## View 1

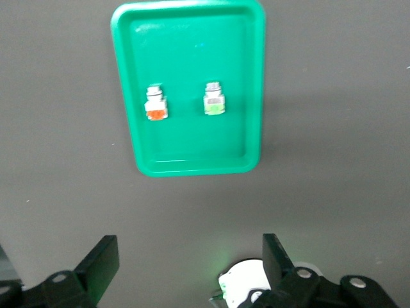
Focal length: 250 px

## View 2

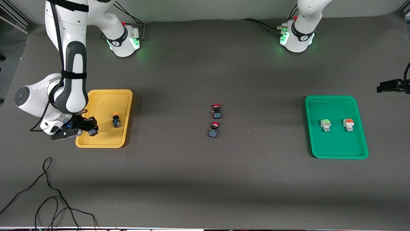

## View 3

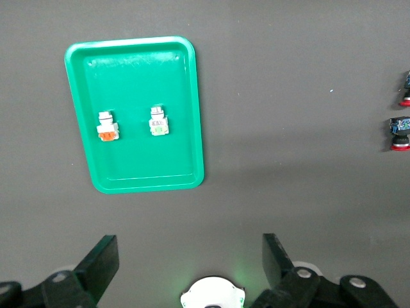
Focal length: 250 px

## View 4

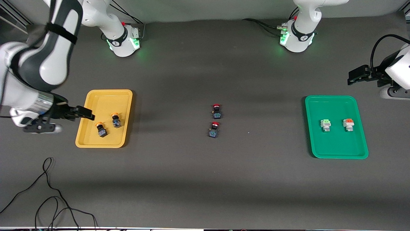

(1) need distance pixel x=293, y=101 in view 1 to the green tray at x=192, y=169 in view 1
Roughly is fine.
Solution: Approximately 26 centimeters.
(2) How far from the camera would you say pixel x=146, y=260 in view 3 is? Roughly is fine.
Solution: Approximately 69 centimeters.
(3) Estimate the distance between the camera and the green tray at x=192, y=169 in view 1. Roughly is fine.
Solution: Approximately 55 centimeters.
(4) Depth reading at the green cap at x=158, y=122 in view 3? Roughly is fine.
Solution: Approximately 54 centimeters.
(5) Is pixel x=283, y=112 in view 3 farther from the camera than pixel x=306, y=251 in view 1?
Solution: No.
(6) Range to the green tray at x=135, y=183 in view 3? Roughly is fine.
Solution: Approximately 60 centimeters.
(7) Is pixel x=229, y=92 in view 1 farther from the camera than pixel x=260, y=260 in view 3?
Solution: No.
